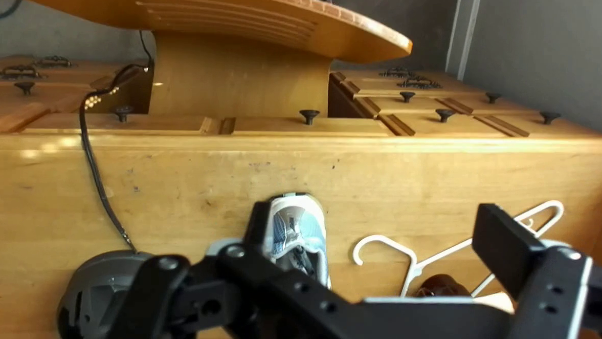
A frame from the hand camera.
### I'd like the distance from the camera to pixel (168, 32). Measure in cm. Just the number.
72.7

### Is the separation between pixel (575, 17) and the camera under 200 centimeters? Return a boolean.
True

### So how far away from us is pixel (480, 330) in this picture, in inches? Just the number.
3.4

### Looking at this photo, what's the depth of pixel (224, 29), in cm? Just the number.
60.0

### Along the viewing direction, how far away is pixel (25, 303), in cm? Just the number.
53.3

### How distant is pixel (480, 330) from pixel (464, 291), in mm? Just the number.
531

